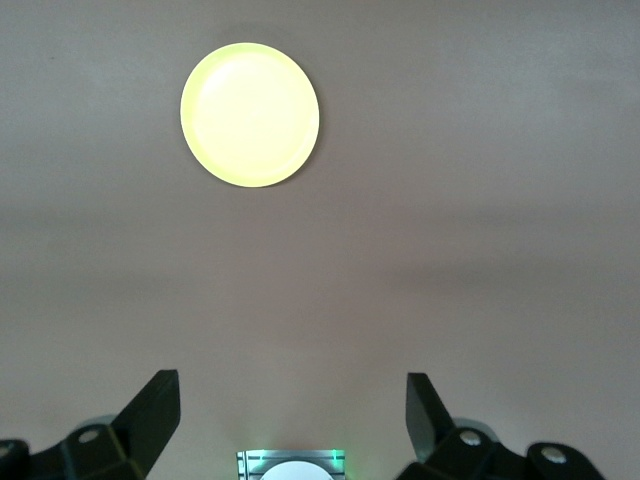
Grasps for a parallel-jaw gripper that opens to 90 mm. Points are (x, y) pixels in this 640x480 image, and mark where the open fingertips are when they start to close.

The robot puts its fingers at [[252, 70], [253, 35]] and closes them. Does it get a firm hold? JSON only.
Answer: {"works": true}

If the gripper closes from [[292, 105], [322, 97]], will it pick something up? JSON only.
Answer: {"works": true}

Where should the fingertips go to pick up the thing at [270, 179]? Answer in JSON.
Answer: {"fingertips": [[257, 71], [261, 37]]}

